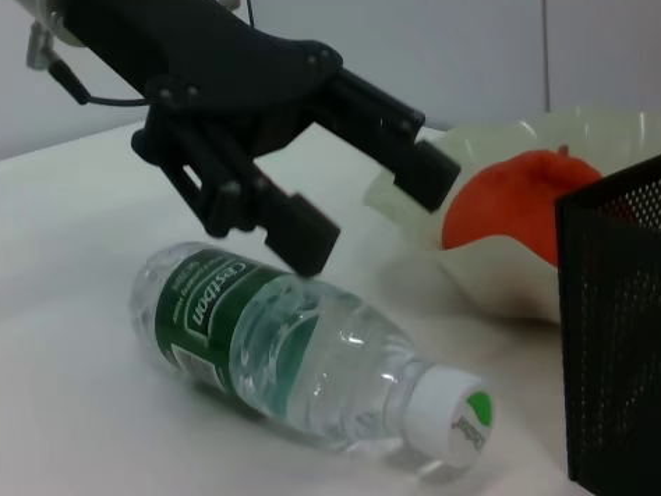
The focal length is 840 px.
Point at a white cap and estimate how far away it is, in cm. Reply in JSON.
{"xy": [448, 418], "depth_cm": 28.7}
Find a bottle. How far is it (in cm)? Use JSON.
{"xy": [293, 346], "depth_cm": 32.7}
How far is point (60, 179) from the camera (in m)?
0.746
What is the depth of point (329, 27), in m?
0.807
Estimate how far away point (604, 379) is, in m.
0.273
